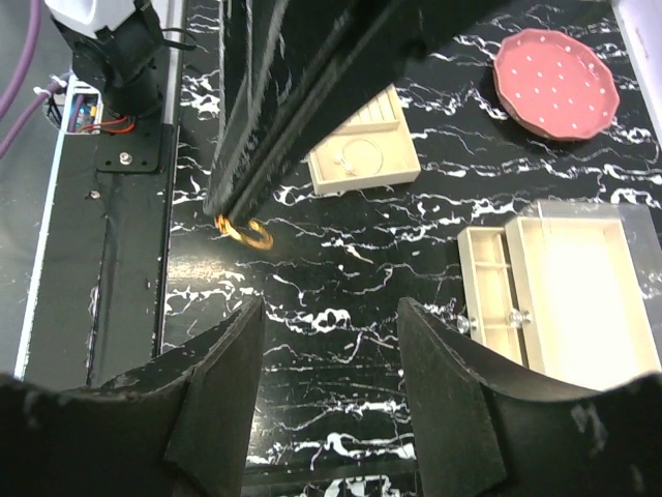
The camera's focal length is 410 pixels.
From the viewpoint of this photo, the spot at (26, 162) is 465 mm away.
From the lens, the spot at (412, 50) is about 103 mm away.
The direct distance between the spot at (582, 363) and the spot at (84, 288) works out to 539 mm.
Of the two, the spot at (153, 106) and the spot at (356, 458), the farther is the spot at (153, 106).
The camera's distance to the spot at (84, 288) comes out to 427 mm.
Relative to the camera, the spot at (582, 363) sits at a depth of 430 mm.
